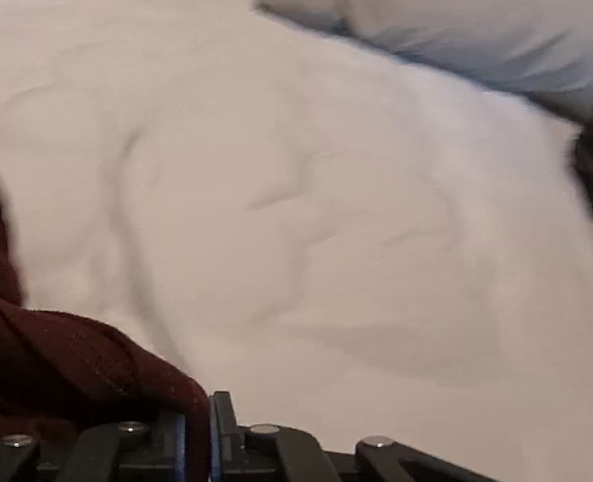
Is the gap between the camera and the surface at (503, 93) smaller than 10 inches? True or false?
false
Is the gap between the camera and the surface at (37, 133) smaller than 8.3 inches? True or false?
false
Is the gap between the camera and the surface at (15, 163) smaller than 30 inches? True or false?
true
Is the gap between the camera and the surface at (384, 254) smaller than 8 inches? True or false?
false
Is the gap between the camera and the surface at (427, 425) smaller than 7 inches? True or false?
false
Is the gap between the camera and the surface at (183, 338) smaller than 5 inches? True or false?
false
